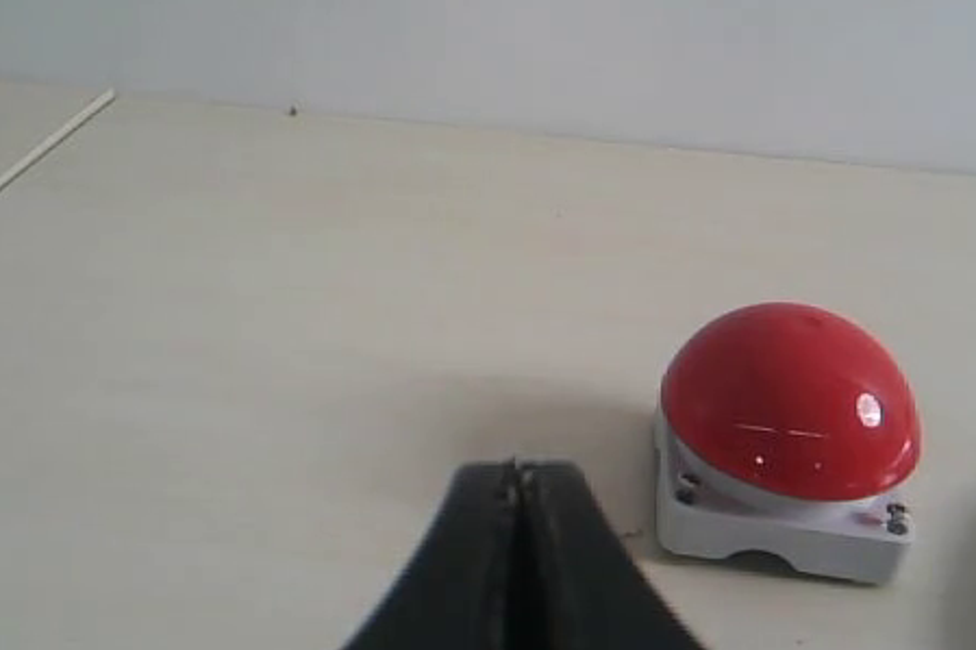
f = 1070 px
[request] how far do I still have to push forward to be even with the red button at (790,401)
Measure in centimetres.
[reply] 21.9 centimetres
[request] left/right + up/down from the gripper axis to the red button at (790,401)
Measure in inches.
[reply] right 3.6 inches and down 3.9 inches
